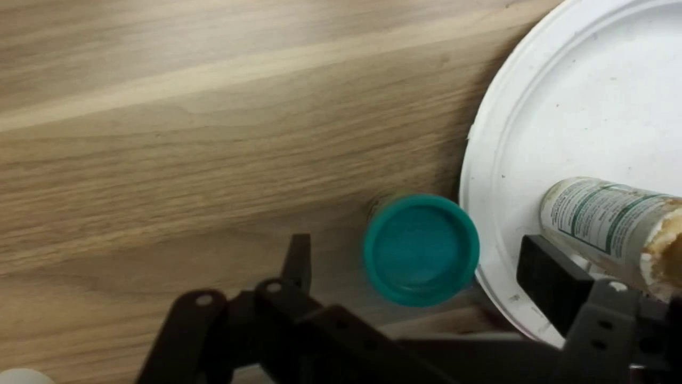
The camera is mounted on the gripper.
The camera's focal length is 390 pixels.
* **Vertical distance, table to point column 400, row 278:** 2 inches.
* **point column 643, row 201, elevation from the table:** 2 inches.
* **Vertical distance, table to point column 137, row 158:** 0 inches.
